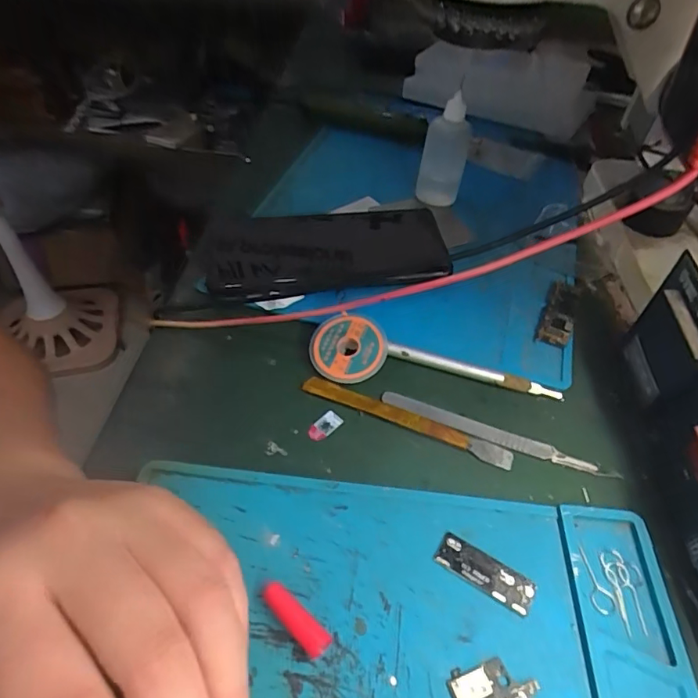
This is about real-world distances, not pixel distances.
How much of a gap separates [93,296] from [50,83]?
53.7cm

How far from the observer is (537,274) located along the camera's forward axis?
34.2 cm

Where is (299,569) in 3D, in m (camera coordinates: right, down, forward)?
(-0.022, 0.098, 0.221)

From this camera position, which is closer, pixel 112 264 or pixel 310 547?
pixel 310 547

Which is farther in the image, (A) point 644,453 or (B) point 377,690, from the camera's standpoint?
(A) point 644,453

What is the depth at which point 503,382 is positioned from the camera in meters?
0.292

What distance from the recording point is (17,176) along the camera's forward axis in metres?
1.080

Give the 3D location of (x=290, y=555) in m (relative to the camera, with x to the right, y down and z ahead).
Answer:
(-0.026, 0.093, 0.225)

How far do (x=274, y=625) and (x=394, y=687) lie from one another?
5.3cm

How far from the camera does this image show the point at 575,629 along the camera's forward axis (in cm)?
21.0

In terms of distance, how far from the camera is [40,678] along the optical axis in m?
0.127

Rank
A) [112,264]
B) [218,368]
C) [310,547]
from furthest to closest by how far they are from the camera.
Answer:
[112,264], [218,368], [310,547]

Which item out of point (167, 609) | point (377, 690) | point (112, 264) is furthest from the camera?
point (112, 264)

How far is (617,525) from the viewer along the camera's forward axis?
23.9 centimetres

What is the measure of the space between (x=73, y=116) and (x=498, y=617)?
1076mm

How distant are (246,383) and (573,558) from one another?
190 millimetres

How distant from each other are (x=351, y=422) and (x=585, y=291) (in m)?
0.197

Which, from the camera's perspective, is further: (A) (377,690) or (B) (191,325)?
(B) (191,325)

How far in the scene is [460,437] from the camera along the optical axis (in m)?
0.270

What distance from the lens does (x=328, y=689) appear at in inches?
7.57

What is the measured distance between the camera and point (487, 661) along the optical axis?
0.200 m

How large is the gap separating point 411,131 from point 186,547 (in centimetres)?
43.8

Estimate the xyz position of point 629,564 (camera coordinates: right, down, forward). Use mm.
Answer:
(128, 99, 228)
